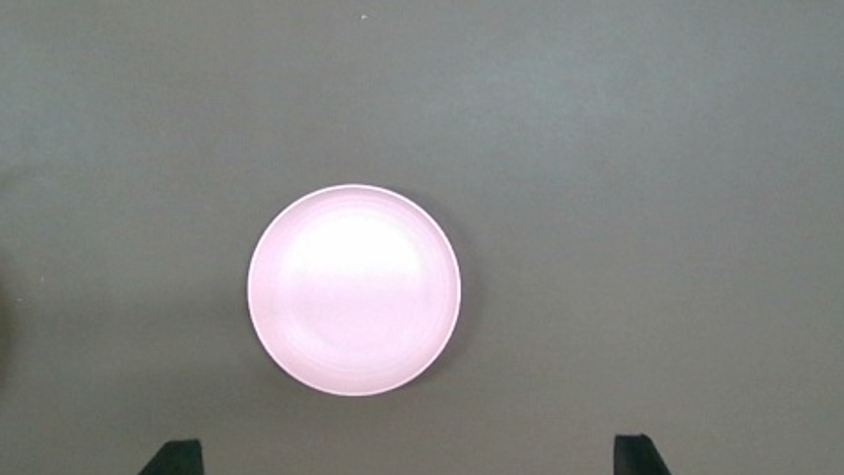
From the image, the width of the pink plate is estimated at 19.6 cm.
